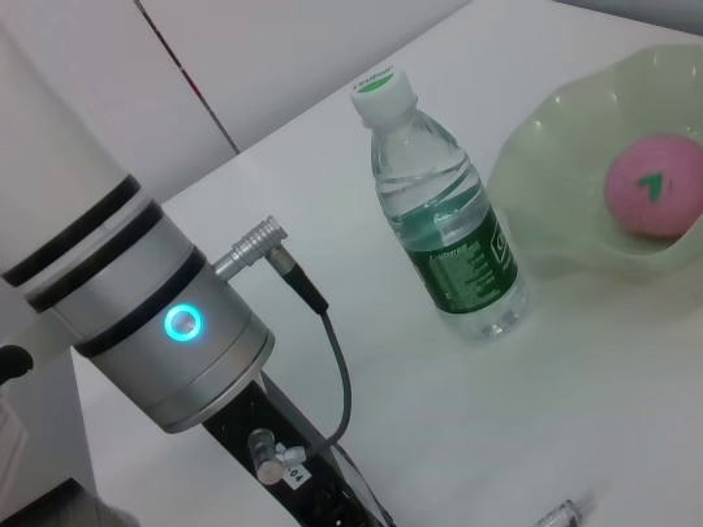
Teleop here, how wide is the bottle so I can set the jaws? 5.9cm
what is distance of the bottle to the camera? 44.6cm
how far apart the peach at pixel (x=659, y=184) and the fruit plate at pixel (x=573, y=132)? 11.8cm
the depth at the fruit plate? 57.0cm
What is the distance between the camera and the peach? 47.1cm
